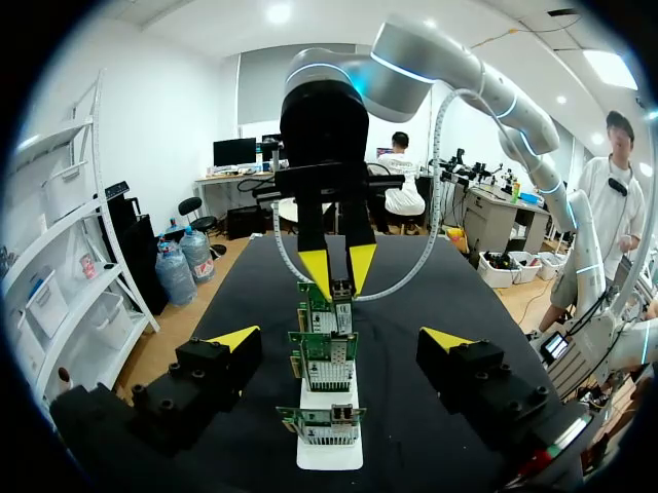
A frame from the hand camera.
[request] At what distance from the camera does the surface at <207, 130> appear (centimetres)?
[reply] Approximately 220.4 centimetres.
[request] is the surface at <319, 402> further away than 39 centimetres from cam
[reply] No.
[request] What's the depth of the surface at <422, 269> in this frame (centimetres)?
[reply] Somewhere near 54.6 centimetres.
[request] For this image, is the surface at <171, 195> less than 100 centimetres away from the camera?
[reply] No.
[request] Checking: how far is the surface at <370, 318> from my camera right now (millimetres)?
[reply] Estimated at 399 millimetres.
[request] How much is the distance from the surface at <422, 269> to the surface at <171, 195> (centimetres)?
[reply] roughly 240.9 centimetres
